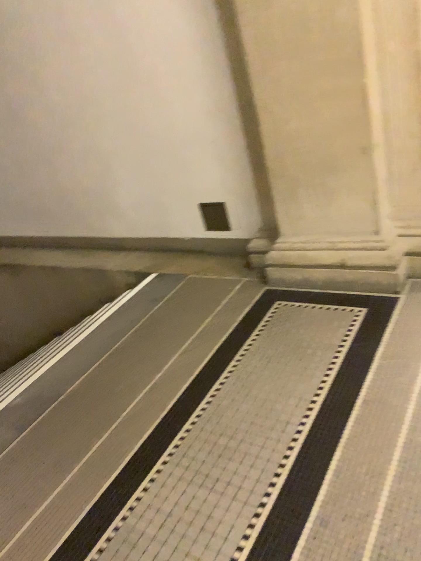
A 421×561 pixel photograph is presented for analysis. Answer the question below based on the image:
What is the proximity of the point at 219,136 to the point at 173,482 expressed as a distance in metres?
1.95

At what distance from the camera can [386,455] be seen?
1.52 meters

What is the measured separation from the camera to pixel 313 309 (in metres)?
2.40

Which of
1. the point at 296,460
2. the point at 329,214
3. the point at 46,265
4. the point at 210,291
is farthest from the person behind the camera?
the point at 46,265

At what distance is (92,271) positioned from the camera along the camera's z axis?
3766 millimetres

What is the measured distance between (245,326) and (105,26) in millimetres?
2008

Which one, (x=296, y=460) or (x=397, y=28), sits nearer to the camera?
(x=296, y=460)

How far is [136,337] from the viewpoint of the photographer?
261cm

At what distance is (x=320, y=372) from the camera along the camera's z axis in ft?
6.45

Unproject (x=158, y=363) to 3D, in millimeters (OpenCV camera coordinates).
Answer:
(-258, 447, 2318)

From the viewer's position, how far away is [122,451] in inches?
72.9

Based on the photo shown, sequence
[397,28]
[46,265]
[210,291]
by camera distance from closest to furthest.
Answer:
[397,28] < [210,291] < [46,265]

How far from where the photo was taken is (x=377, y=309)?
2.24 meters

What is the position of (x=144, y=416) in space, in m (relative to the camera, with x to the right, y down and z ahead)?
(-0.28, 0.61, 2.00)

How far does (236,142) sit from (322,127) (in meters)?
0.71

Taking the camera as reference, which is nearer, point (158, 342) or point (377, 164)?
point (377, 164)

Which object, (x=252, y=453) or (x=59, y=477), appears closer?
(x=252, y=453)

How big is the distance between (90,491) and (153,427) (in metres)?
0.34

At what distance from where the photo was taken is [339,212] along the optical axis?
2.35 metres

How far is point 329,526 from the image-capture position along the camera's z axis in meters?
1.37

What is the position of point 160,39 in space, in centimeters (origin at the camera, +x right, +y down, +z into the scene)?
(-29, -136, 268)

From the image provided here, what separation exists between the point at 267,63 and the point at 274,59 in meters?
0.04

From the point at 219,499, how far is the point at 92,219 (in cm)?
278
